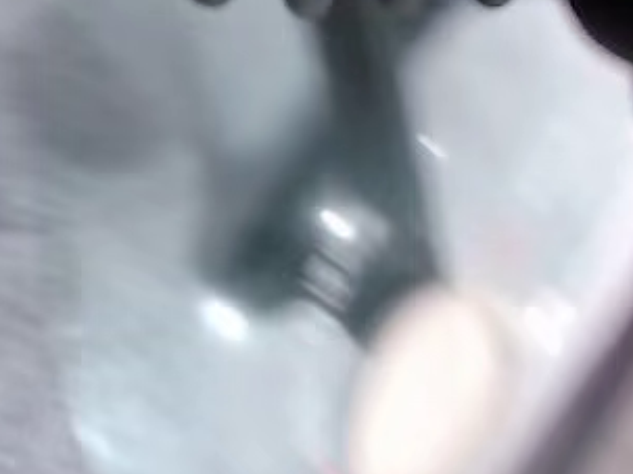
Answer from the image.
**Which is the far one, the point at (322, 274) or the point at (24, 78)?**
The point at (24, 78).

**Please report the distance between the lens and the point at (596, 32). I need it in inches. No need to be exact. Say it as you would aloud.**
Three inches.

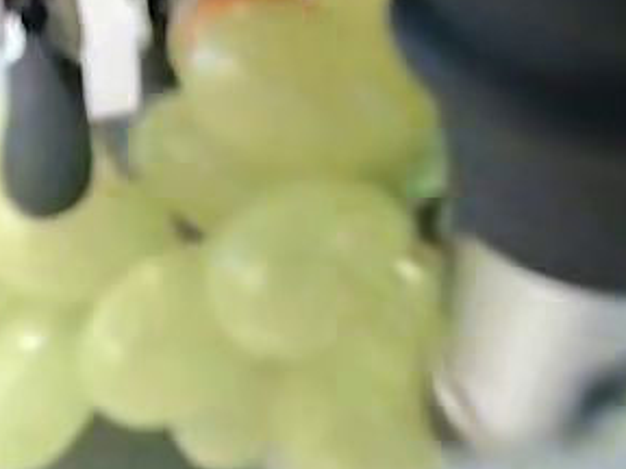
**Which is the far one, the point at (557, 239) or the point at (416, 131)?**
The point at (416, 131).

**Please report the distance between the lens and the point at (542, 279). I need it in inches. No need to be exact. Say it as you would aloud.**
Three inches.

